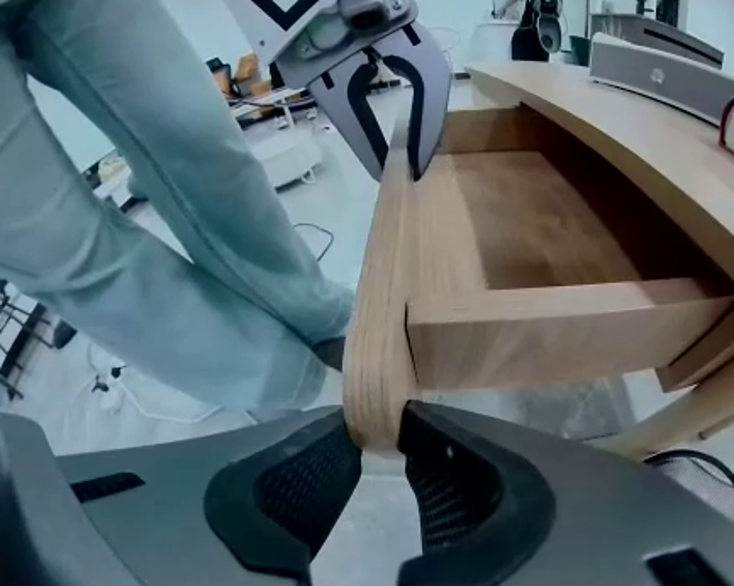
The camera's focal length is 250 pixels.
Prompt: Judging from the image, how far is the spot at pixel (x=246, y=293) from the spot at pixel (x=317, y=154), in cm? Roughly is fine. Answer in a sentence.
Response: The 3D distance between the spot at pixel (x=246, y=293) and the spot at pixel (x=317, y=154) comes to 113 cm.

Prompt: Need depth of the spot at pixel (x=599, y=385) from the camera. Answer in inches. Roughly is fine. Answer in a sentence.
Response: The spot at pixel (x=599, y=385) sits 15 in from the camera.

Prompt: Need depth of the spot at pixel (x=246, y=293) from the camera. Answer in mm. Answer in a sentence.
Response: The spot at pixel (x=246, y=293) lies at roughly 383 mm from the camera.

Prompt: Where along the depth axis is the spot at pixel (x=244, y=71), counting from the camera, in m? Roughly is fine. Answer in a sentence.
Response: In camera coordinates, the spot at pixel (x=244, y=71) has a depth of 2.67 m.

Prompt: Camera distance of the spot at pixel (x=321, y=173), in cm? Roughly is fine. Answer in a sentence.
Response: The spot at pixel (x=321, y=173) is at a depth of 126 cm.

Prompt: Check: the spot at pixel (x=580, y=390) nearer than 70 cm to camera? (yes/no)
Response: yes

